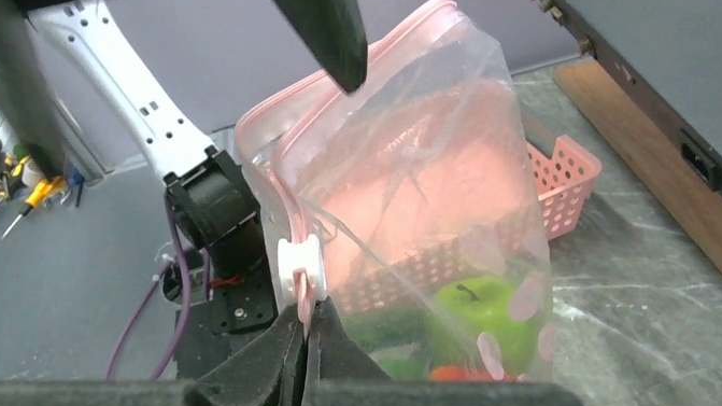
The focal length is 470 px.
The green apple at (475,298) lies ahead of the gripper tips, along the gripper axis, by 2.9 centimeters.
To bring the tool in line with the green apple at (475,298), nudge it right.
